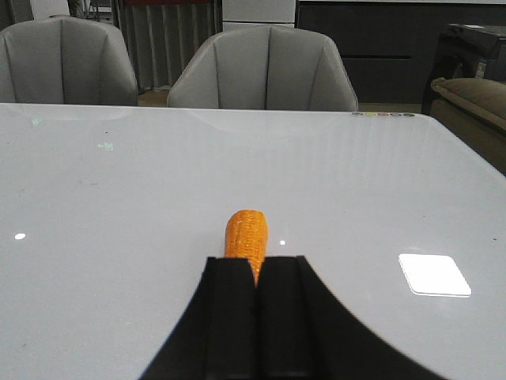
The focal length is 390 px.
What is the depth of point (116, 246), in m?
0.425
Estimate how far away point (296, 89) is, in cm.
101.0
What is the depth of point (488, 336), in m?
0.324
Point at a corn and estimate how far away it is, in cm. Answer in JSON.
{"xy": [246, 234], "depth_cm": 37.1}
